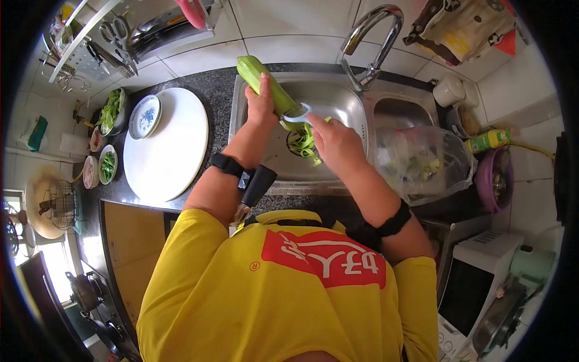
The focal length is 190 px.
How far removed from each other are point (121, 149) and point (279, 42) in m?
0.773

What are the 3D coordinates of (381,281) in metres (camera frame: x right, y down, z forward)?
(0.125, 0.135, 0.196)

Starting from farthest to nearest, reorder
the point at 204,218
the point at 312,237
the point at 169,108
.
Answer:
the point at 169,108 → the point at 312,237 → the point at 204,218

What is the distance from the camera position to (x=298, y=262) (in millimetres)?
209

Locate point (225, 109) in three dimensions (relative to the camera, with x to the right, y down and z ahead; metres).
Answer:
(-0.196, -0.224, 0.540)

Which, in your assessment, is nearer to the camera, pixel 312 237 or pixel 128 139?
pixel 312 237

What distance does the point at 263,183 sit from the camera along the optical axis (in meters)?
0.303

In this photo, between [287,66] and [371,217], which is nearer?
[371,217]

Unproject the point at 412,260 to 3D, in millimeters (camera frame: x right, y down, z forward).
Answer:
(202, 130, 227)

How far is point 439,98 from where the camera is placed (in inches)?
19.28

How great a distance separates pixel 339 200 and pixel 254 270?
372 millimetres

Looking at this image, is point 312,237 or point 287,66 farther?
point 287,66

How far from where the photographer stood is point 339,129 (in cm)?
28.2

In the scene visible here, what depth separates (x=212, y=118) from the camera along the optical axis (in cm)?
54.1

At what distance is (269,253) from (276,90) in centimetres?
31.0

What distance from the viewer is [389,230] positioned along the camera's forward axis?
10.19 inches

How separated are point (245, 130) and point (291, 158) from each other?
1.218 ft

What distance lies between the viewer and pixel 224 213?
28.5 centimetres

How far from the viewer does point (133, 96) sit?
1.827 feet

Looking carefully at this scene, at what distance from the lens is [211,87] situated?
550mm

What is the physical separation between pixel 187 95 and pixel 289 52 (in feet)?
1.303

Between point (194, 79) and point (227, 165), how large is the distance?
1.630ft

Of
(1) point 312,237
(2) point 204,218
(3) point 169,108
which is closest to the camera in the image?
(2) point 204,218
